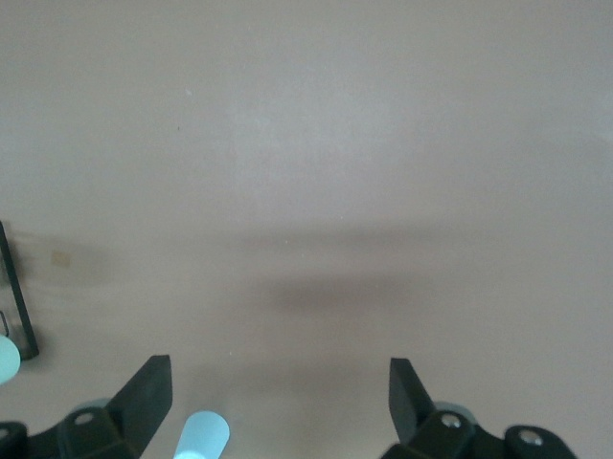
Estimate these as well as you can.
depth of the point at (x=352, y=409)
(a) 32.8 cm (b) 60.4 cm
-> b
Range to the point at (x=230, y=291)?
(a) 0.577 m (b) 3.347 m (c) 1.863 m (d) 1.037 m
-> a
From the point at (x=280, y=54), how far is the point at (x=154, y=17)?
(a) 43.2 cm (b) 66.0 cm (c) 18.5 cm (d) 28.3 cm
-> c
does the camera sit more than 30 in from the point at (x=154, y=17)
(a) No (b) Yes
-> a
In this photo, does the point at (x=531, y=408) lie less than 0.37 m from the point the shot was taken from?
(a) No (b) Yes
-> a
